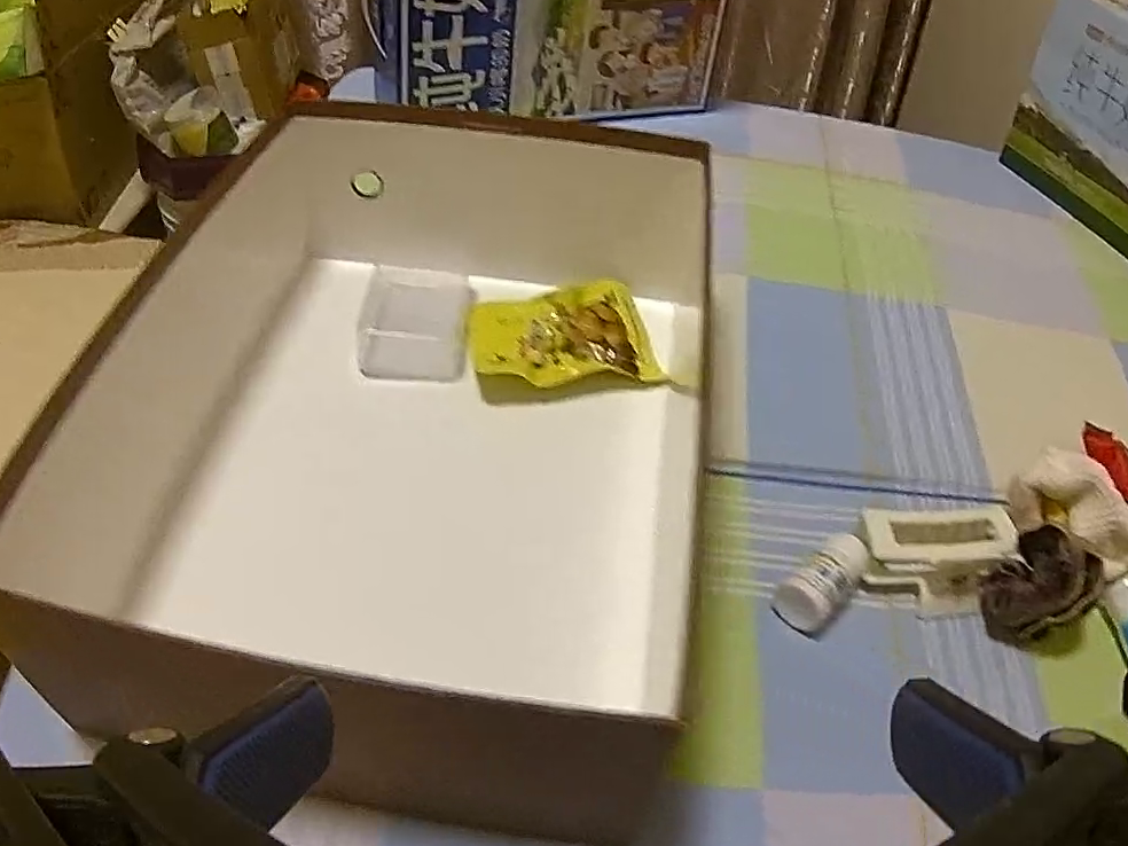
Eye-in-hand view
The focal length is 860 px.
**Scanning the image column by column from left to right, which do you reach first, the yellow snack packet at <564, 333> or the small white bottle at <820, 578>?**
the yellow snack packet

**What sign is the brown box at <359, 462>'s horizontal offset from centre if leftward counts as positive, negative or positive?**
positive

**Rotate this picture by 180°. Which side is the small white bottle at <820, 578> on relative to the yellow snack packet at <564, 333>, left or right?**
left

